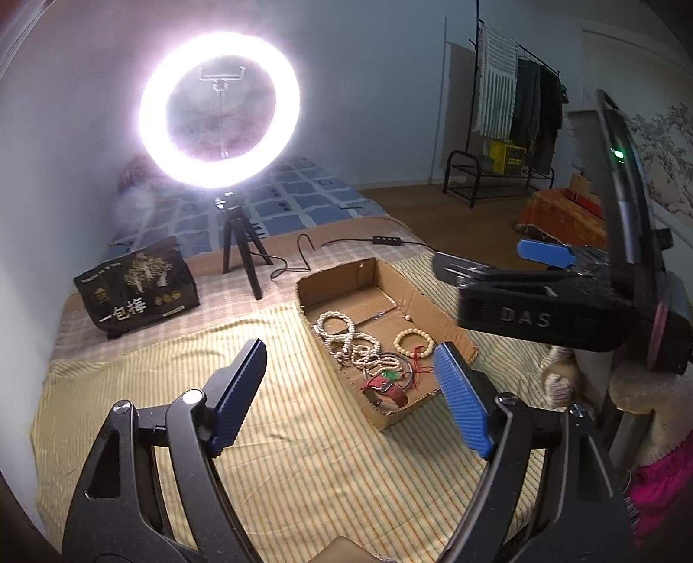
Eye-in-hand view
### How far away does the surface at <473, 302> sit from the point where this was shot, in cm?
10 centimetres

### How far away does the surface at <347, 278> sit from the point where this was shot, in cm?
48 centimetres

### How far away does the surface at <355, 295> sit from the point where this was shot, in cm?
49 centimetres

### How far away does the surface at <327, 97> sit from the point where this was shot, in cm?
148 centimetres

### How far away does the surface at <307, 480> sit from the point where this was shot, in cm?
24 centimetres

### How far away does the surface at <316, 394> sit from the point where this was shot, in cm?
33 centimetres

